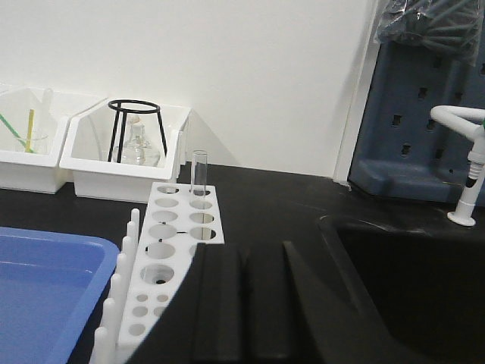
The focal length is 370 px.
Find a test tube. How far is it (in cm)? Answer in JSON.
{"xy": [199, 155], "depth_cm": 36.3}
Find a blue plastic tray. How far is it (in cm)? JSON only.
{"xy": [54, 274], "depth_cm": 39.3}
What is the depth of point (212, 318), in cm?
7.8
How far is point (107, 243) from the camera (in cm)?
40.9
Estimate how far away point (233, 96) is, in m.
0.736
